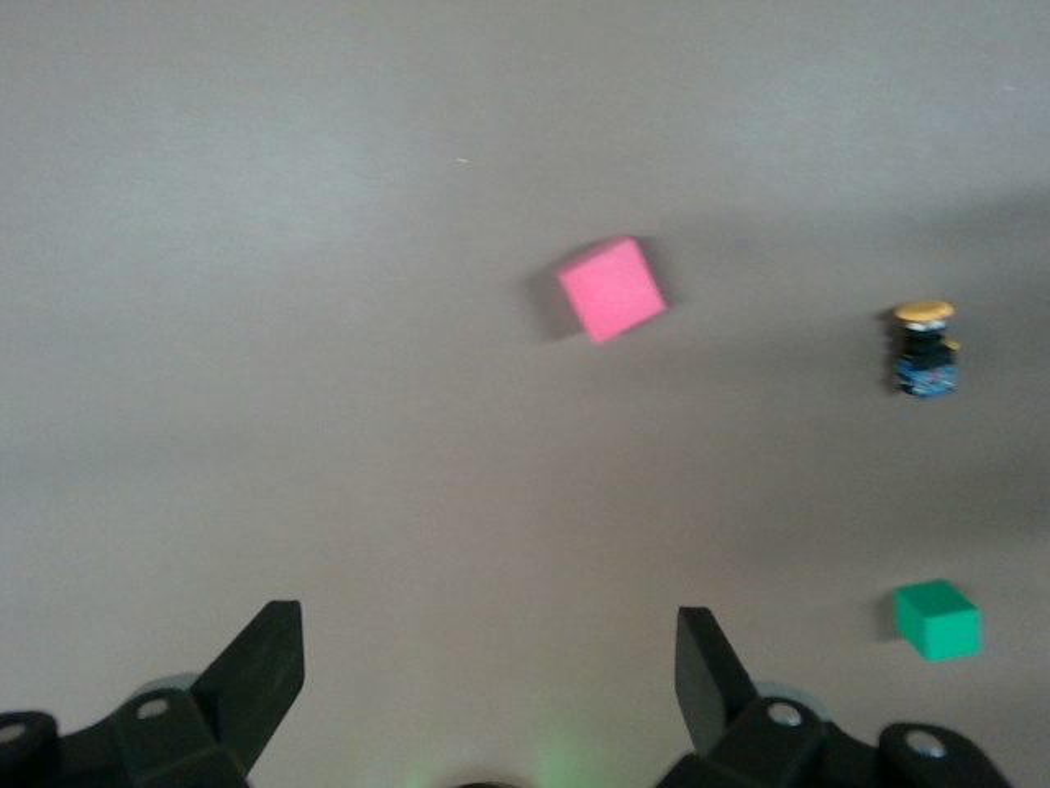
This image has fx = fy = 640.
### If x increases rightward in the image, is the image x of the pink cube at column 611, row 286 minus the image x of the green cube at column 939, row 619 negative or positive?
negative

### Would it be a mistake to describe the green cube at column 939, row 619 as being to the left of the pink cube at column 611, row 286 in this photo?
yes

